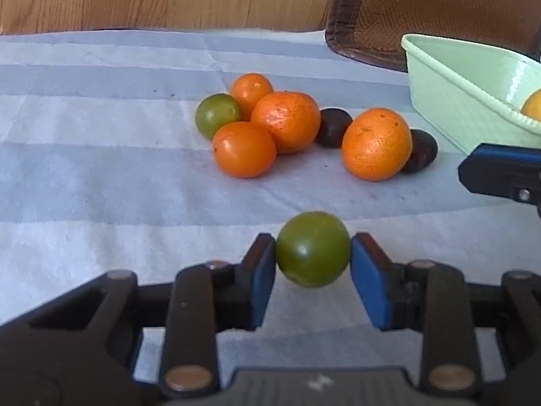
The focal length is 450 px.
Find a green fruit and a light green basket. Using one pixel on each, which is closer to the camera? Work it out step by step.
Green fruit: pixel (313, 248), depth: about 14.3 cm
Light green basket: pixel (470, 89), depth: about 27.9 cm
Comparison: 14.3 < 27.9
Closer to the camera: green fruit
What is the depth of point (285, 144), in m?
0.243
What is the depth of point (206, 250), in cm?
18.0
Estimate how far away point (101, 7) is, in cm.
39.7
